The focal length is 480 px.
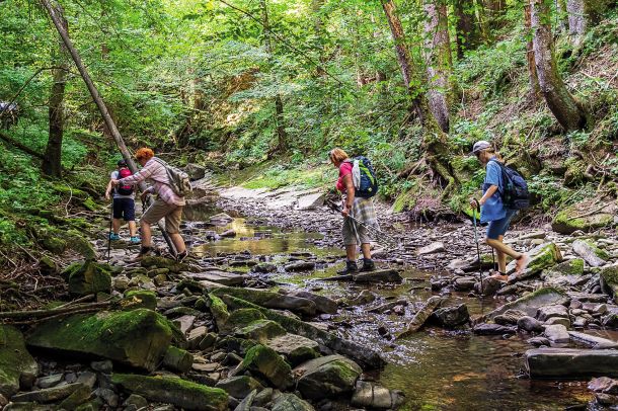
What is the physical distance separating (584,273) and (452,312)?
2733 millimetres

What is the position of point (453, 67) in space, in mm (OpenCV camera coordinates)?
(5590, -5355, 18547)

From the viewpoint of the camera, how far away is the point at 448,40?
1698 cm

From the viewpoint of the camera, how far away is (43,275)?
5.50 m

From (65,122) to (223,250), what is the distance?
8.03 m

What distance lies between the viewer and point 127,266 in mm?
7887

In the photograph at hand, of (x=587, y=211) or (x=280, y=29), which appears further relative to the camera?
(x=587, y=211)

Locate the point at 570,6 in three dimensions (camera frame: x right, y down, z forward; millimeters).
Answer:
(8104, -6160, 14820)

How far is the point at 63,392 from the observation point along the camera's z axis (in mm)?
3426

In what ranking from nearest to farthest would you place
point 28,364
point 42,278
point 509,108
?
point 28,364
point 42,278
point 509,108

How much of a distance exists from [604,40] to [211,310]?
46.2ft

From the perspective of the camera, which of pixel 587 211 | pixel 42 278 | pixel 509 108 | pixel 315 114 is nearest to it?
pixel 42 278

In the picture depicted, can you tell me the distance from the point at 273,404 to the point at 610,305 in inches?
179

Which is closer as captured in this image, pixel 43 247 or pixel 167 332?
pixel 167 332

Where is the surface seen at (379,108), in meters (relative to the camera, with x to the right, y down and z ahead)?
(3.28, -4.50, 22.30)

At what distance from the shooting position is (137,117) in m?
17.8

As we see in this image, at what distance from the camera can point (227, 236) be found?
13.9 meters

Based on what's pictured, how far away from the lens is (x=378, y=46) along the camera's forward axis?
1777 cm

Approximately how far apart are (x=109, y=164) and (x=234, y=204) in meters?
5.85

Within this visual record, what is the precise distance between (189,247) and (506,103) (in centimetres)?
1162

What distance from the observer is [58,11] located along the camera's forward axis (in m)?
9.05

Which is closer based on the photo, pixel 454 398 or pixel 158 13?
pixel 454 398

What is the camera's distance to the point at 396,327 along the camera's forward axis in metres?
5.81
